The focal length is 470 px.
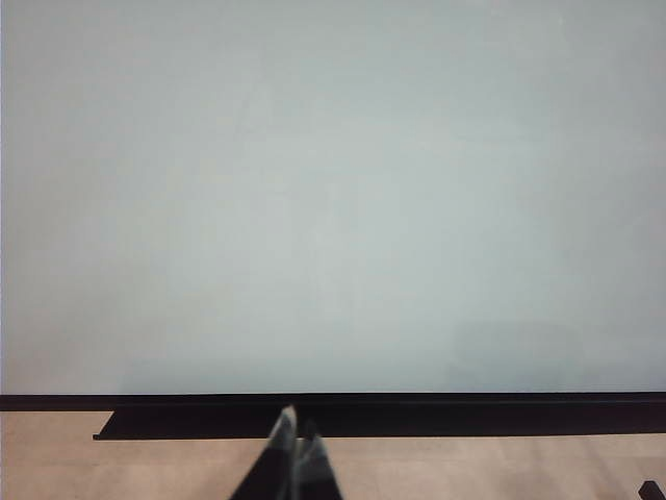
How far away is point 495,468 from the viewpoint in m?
0.485

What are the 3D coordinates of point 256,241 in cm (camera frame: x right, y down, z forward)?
(-9.1, -1.1, 50.3)

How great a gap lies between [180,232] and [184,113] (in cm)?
12.3

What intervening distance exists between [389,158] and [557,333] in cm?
29.6

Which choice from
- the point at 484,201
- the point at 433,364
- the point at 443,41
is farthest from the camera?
the point at 433,364

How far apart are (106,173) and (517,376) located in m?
0.517

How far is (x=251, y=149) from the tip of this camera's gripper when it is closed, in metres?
0.404

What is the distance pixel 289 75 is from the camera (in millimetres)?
440

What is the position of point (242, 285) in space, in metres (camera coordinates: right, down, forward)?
(-0.109, 0.038, 0.523)

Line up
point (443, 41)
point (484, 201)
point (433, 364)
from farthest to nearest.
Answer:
point (433, 364)
point (484, 201)
point (443, 41)

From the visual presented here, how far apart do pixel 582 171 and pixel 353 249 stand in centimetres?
25.0

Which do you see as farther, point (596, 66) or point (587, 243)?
point (587, 243)

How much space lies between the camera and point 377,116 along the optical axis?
17.97 inches

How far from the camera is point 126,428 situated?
52.2cm

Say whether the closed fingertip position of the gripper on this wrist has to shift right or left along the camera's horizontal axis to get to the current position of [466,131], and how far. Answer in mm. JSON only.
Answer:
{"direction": "right", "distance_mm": 133}

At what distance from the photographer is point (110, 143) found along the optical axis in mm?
461

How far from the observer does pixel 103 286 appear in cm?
51.8

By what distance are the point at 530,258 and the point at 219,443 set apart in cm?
39.4

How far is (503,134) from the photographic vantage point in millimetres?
472

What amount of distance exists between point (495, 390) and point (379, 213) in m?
0.275

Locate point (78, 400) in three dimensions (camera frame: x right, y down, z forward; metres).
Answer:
(-0.308, 0.175, 0.556)

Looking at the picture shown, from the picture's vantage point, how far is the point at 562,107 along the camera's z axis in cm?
46.4

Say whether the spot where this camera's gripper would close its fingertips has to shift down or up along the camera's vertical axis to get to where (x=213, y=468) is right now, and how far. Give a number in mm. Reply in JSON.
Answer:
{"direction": "down", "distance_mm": 182}

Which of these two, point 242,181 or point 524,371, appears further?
point 524,371

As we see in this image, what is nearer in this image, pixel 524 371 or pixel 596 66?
pixel 596 66

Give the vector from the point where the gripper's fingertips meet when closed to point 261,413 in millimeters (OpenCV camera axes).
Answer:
(-84, 150, 454)

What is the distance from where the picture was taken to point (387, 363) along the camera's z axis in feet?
1.855
